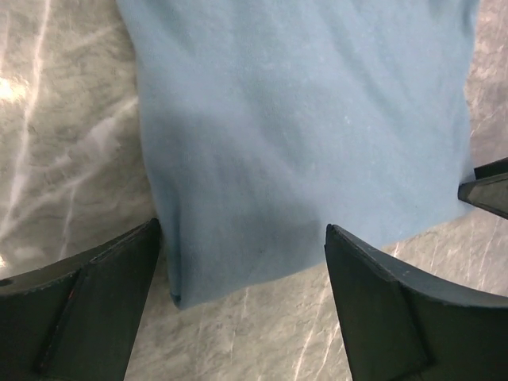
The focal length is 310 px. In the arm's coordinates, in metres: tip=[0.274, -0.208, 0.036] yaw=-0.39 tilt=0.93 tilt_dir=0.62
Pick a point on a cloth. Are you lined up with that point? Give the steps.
Cloth: at (295, 117)
Spot straight below the gripper: (228, 224)
Offset right in the picture ≈ 0.041 m
Offset up in the picture ≈ 0.056 m
Picture right, in the arm's axes = (cos(yaw), sin(yaw)) = (cos(-0.39), sin(-0.39)) = (0.925, -0.380)
Picture up, in the arm's axes = (-sin(yaw), cos(yaw)) = (0.380, 0.925)
Move = offset right × picture right + offset up × picture up = 0.041 × (0.925, -0.380) + 0.056 × (0.380, 0.925) = (0.059, 0.036) m
Target = tip + move = (0.274, -0.208) + (0.059, 0.036) = (0.333, -0.172) m
Length of the move = √(0.059² + 0.036²) = 0.069 m
Lined up (within 0.02 m)? 0.069 ≥ 0.02, so no
